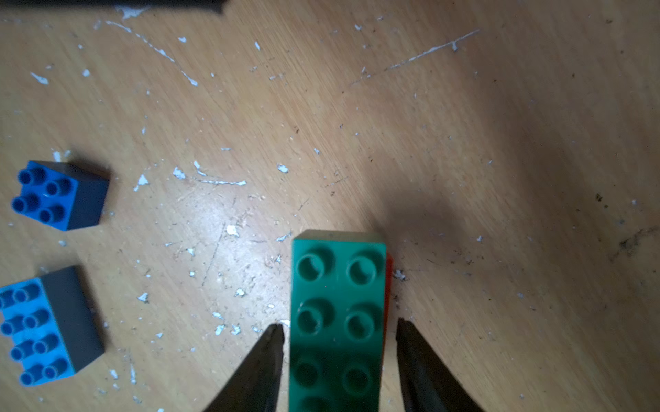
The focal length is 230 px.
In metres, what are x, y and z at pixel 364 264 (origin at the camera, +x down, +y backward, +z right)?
(0.018, -0.076, 0.010)

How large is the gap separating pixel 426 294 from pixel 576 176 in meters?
0.12

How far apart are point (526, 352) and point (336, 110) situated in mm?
199

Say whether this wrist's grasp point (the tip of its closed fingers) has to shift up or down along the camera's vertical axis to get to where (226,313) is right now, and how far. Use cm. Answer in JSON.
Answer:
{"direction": "down", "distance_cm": 2.1}

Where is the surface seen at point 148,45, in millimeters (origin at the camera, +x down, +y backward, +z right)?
(-95, -148, -119)

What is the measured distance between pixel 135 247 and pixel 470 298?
0.23m

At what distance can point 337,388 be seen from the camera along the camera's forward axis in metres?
0.08

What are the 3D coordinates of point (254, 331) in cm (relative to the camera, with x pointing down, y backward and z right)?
(8.4, -16.3, -5.6)

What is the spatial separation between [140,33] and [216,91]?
5.9 centimetres

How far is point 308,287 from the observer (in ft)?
0.25

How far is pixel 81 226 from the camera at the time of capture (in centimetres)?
15.0

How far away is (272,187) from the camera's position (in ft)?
0.50

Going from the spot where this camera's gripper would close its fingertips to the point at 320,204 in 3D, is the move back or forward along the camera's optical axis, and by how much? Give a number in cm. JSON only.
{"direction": "forward", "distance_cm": 5.8}

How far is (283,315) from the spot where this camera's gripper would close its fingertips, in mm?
78

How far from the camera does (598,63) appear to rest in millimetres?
141

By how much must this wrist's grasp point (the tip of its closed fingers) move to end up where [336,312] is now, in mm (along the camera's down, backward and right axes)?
(-17, 19, 0)

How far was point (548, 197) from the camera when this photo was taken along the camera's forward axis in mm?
148

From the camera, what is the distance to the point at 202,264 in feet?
0.53

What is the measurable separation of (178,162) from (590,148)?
266 mm

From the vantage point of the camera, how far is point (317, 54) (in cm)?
14.5

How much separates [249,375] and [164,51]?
0.18 metres

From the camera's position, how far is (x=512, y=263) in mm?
153
